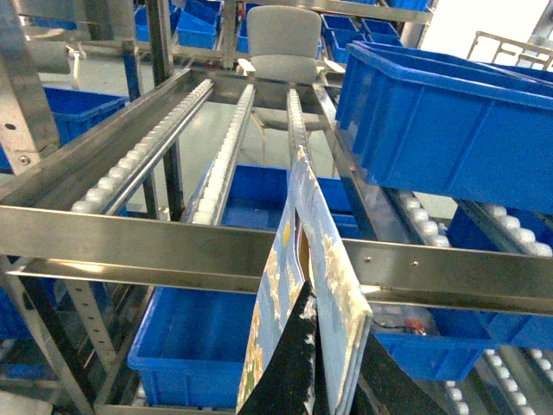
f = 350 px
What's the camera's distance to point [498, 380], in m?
It's roughly 0.895 m from the lens.
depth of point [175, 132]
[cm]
Its depth is about 78.9 cm.
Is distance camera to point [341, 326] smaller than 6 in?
yes
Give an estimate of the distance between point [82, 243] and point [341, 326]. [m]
My estimate is 0.423 m.
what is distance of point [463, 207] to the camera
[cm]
Roughly 65.8 cm.
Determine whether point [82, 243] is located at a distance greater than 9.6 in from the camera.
yes
